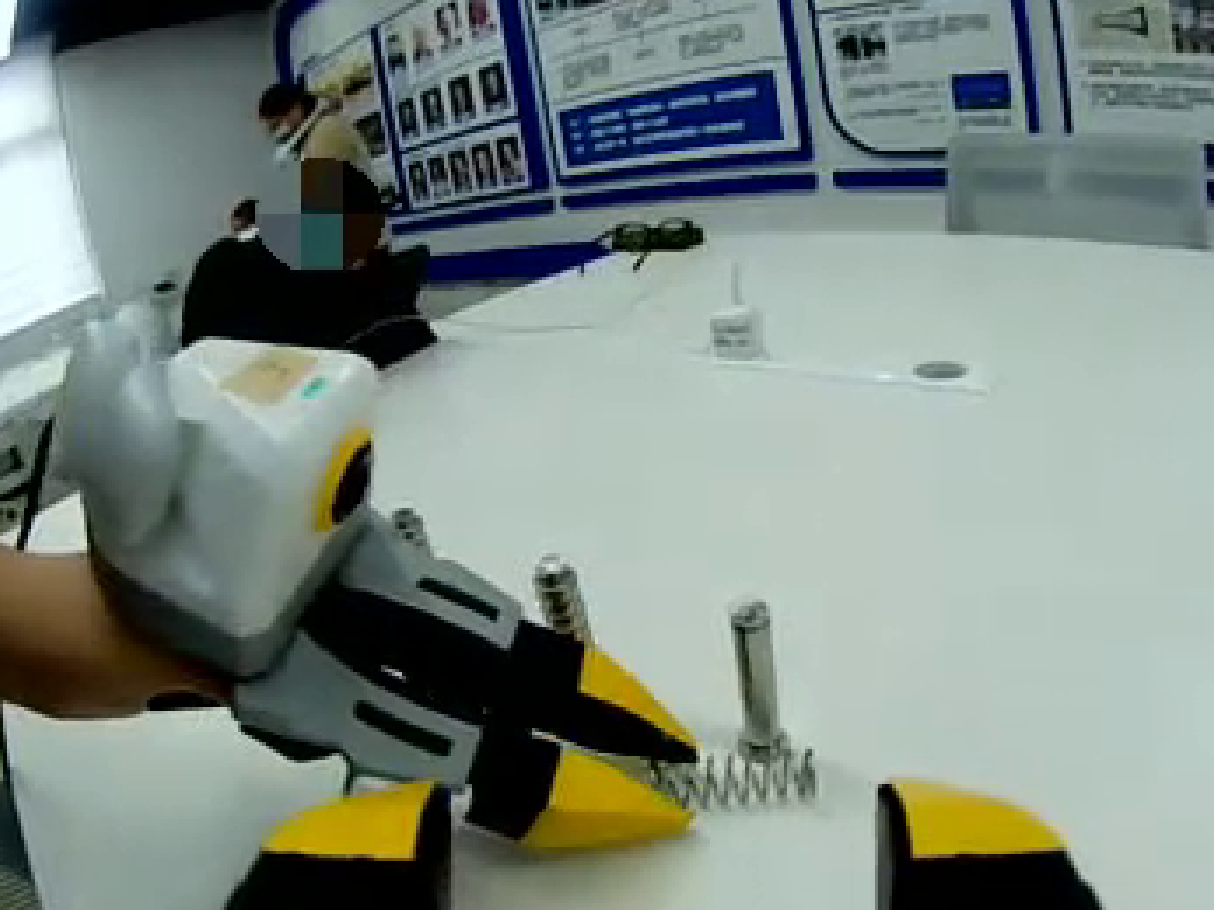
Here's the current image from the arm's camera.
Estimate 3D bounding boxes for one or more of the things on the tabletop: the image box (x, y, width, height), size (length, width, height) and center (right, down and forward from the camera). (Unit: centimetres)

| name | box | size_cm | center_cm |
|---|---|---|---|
| silver metal cylinder | [731, 598, 56, 158] | [1.2, 0.7, 5.7] | [4.6, 7.2, 21.4] |

